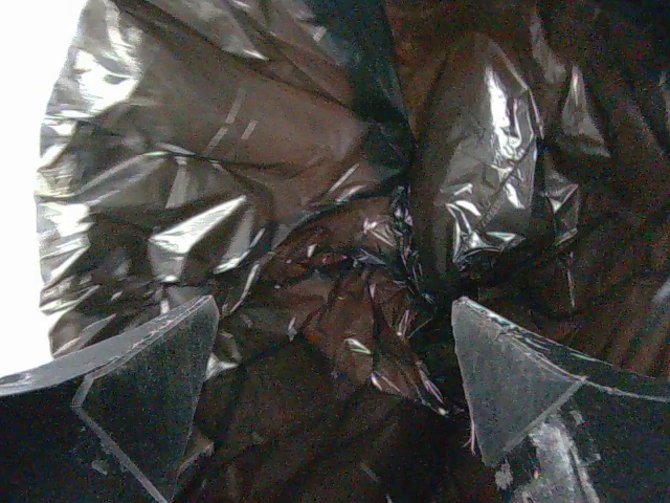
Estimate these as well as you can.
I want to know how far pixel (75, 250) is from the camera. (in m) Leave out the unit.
0.147
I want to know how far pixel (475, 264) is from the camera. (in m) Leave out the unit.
0.225
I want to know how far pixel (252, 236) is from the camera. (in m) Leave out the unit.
0.193
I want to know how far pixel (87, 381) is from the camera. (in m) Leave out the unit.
0.074
